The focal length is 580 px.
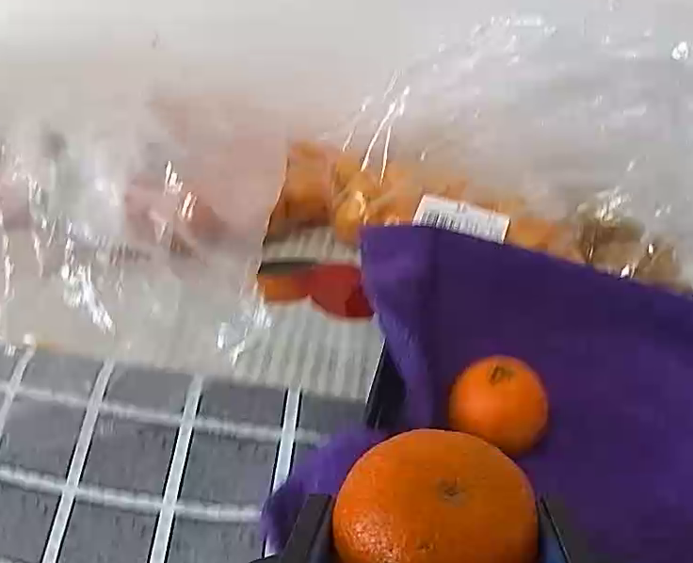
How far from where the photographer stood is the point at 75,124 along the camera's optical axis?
297mm

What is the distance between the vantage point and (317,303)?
1.040 ft

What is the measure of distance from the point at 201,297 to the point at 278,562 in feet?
0.620

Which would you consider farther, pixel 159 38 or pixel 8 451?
pixel 159 38

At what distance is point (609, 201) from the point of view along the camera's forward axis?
1.233ft

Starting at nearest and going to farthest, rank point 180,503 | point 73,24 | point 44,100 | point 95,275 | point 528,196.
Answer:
point 180,503 < point 95,275 < point 44,100 < point 528,196 < point 73,24

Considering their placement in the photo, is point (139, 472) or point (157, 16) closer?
point (139, 472)

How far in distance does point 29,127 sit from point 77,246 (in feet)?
0.304

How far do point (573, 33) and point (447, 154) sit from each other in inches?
4.48

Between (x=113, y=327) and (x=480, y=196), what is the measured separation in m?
0.232

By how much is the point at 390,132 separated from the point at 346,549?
0.306 meters

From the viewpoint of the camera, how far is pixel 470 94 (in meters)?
0.363

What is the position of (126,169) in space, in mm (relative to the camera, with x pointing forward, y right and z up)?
(290, -118, 61)

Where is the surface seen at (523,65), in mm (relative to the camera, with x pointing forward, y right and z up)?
(346, 108, 143)

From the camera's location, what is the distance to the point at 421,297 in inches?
10.83

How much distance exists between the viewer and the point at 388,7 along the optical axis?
380mm

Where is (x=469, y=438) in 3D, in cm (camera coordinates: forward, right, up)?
(11.0, 2.4, -3.1)

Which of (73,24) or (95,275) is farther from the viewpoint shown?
(73,24)

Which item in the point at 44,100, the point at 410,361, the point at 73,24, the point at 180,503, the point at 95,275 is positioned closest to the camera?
the point at 180,503

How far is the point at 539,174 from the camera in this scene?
0.374m

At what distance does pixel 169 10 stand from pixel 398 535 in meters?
0.417

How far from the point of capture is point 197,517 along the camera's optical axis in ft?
0.644

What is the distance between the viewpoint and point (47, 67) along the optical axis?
0.418 meters
